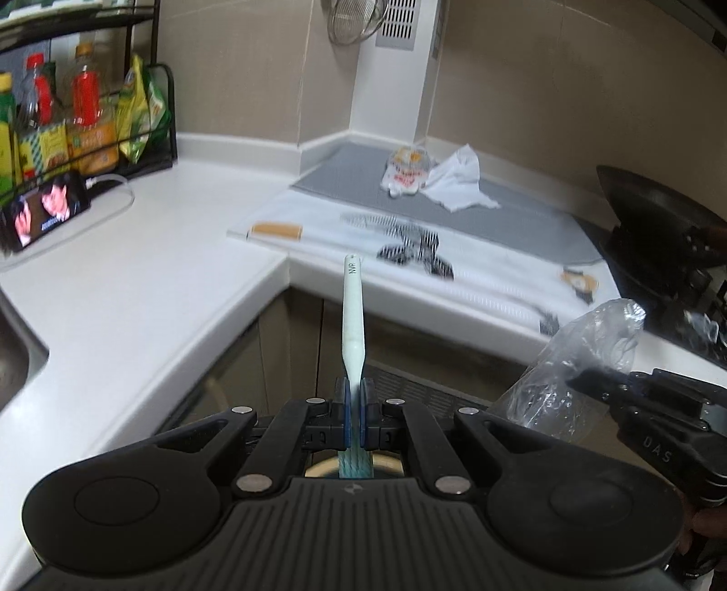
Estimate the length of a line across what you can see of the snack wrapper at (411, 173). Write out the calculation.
Physical size ≈ 7.5 cm
Endpoints: (387, 164), (426, 179)
Size in the image = √((426 − 387)² + (179 − 164)²) = 42 px
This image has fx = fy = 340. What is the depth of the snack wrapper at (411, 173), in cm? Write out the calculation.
Distance from the camera = focal length × physical size / size in the image = 340 × 7.5 / 42 = 60.7 cm
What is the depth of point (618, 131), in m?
0.574
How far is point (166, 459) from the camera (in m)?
0.061
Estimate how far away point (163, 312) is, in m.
0.266
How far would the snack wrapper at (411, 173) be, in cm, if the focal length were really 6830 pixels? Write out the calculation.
Distance from the camera = focal length × physical size / size in the image = 6830 × 7.5 / 42 = 1219.6 cm
